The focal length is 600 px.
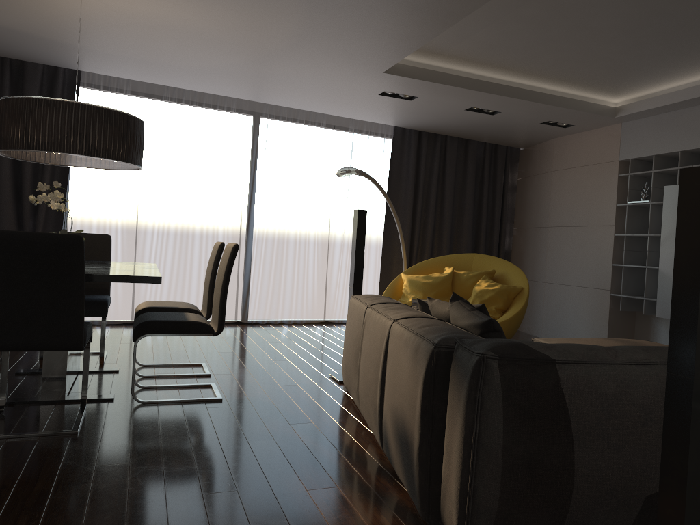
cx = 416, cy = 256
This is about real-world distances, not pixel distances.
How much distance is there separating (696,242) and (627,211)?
4897 millimetres

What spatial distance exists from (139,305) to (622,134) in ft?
16.3

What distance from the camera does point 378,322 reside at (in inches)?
122

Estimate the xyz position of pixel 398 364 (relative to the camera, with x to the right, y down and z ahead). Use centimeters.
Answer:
(-7, 45, 254)

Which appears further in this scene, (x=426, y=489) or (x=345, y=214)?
(x=345, y=214)

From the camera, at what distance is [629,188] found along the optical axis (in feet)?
20.7

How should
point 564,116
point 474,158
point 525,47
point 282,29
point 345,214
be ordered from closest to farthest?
point 282,29
point 525,47
point 564,116
point 345,214
point 474,158

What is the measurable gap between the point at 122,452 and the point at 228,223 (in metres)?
4.48

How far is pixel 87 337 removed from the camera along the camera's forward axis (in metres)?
3.05

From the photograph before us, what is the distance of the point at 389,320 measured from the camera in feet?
9.56

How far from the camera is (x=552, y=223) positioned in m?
7.45

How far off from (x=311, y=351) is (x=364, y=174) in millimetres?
1847

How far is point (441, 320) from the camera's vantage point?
9.44 ft

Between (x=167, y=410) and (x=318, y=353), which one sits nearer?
(x=167, y=410)

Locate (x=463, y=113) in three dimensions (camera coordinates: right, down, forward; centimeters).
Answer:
(51, -154, 646)

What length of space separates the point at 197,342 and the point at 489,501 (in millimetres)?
4406

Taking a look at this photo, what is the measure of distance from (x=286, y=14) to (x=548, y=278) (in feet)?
15.3

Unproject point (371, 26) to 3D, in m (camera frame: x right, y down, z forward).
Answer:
(-0.30, -1.57, 4.11)

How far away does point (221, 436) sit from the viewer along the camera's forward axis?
3.01m

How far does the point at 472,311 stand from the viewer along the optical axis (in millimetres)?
2663

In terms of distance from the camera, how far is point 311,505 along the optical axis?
7.48ft

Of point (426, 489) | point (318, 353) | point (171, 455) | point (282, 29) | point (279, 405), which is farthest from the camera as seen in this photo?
point (318, 353)

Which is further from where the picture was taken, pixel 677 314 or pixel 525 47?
pixel 525 47
